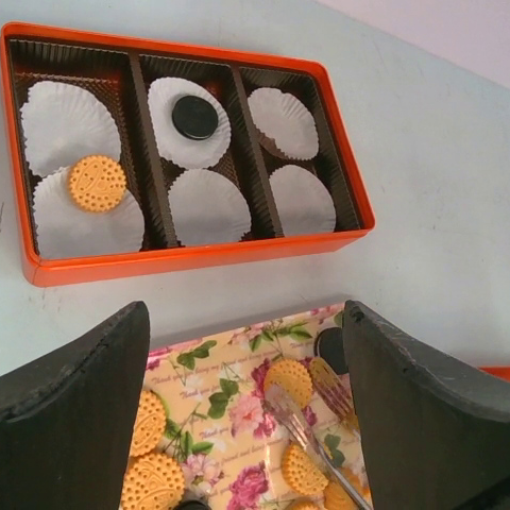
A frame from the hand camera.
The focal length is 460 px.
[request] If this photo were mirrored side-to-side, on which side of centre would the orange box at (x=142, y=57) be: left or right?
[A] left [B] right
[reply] [B]
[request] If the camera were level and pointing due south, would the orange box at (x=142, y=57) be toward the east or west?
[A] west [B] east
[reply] [B]
